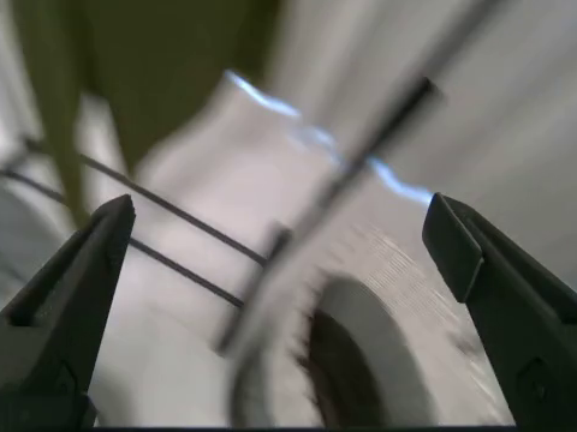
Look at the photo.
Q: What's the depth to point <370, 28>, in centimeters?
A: 102.9
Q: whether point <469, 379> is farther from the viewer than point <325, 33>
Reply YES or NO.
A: NO
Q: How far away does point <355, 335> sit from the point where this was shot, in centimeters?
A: 89.9
